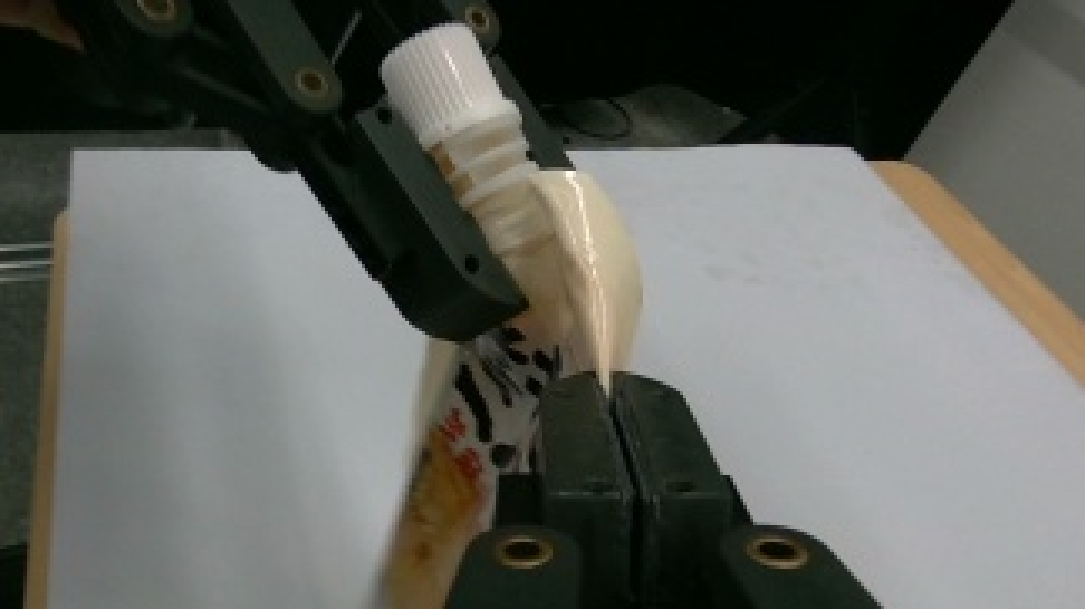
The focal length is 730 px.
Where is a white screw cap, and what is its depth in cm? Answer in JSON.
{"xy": [440, 85], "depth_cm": 10.7}
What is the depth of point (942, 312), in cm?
42.4
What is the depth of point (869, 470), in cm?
33.5
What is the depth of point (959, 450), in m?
0.35
